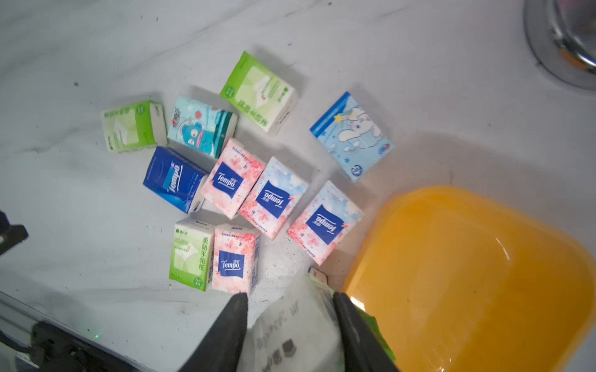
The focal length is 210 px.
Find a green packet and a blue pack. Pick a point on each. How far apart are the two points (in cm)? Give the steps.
Green packet: at (133, 124), depth ≈ 25.9 cm
Blue pack: at (174, 179), depth ≈ 25.4 cm
Offset across the image ≈ 8.3 cm
Depth offset = 25.9 − 25.4 = 0.5 cm
Total distance = √(offset across the image² + depth offset²) = √(8.3² + 0.5²) = 8.3 cm
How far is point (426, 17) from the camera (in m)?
0.217
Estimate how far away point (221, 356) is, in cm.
6.2
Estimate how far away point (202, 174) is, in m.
0.251
